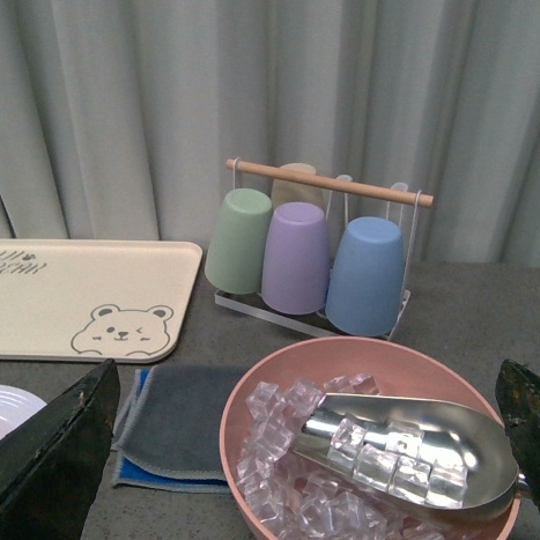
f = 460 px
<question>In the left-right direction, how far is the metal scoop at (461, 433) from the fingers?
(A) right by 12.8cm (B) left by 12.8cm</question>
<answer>(A)</answer>
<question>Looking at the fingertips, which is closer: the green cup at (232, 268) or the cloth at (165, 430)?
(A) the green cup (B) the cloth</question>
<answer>(B)</answer>
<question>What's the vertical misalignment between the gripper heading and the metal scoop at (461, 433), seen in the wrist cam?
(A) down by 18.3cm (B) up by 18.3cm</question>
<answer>(A)</answer>
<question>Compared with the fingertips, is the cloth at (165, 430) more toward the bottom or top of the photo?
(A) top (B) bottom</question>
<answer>(B)</answer>
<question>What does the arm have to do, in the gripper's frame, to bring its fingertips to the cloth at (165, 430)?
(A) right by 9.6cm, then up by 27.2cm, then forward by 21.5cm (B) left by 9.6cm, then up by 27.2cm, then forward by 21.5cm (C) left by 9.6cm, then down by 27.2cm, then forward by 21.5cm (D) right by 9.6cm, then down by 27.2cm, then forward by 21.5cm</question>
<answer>(C)</answer>
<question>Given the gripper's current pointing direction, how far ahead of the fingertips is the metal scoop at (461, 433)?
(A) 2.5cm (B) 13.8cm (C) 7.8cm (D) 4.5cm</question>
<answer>(B)</answer>
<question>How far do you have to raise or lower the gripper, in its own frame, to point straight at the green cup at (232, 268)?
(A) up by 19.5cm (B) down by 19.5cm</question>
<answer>(B)</answer>
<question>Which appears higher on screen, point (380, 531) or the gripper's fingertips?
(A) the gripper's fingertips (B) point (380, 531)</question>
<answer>(A)</answer>
